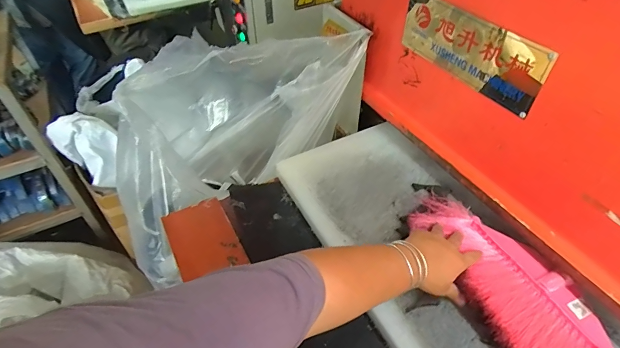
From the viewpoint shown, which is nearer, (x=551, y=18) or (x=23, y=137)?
(x=551, y=18)

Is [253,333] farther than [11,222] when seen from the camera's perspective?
No

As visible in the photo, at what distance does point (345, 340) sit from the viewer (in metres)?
0.549

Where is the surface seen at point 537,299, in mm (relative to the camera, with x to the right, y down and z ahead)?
(335, 184, 536)

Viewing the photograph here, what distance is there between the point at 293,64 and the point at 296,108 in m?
0.093

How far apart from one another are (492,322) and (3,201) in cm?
150.4

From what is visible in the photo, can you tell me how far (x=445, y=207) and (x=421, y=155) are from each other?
166mm

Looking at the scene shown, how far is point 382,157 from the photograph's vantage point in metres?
0.773

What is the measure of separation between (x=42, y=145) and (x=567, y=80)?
1386mm

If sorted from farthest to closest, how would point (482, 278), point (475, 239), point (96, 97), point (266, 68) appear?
point (96, 97) → point (266, 68) → point (475, 239) → point (482, 278)

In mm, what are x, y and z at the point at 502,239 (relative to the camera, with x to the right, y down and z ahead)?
(321, 110, 609)

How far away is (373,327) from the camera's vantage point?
56.3 centimetres

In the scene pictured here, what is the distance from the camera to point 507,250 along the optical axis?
0.595 meters

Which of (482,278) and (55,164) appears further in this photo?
(55,164)

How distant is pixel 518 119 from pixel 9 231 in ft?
5.021

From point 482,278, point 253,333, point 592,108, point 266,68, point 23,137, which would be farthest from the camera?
point 23,137

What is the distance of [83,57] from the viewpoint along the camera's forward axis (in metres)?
1.481

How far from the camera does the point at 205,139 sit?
0.860 m

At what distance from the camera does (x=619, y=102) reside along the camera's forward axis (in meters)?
0.424

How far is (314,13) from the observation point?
120.4 cm

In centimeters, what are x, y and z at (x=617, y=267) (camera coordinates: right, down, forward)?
(41.3, 12.6, 49.0)

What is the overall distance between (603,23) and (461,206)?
1.111ft

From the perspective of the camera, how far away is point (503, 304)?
1.659ft
